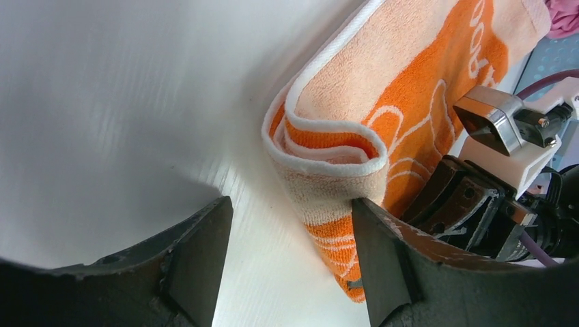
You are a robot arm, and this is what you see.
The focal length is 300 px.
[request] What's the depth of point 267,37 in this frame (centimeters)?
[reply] 13.7 cm
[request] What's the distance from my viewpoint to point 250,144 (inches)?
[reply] 5.9 in
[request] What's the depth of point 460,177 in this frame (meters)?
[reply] 0.225 m
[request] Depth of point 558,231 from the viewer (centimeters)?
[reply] 23.1 cm
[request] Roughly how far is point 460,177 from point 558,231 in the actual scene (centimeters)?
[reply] 9.3 cm
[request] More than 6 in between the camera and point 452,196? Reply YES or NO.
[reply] YES
